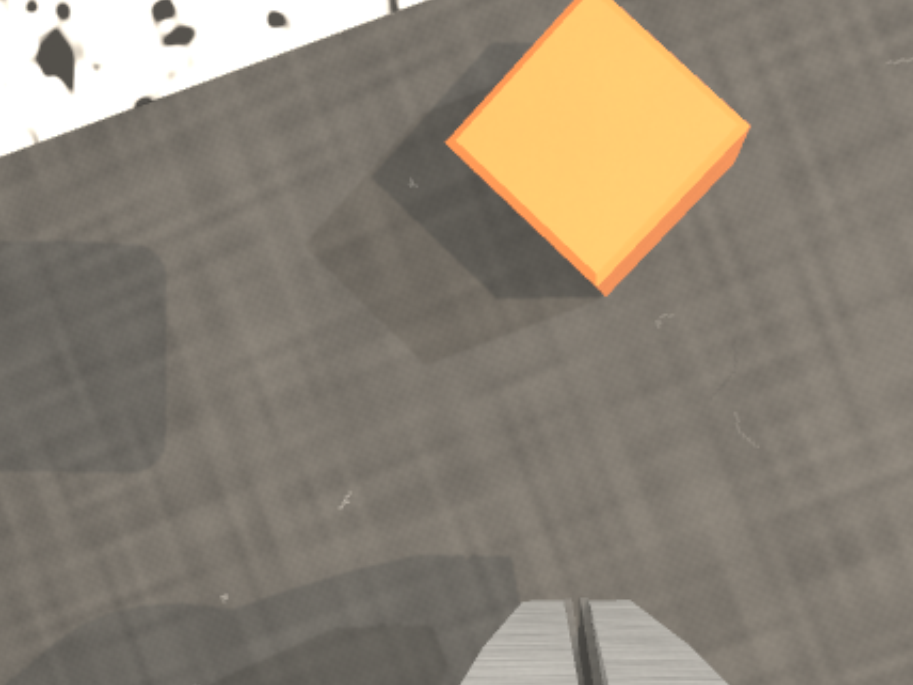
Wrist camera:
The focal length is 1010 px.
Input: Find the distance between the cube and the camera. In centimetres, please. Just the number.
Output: 13.5
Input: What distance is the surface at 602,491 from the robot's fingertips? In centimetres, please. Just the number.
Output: 3.3
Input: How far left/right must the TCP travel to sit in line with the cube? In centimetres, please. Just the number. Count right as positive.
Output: 0.4
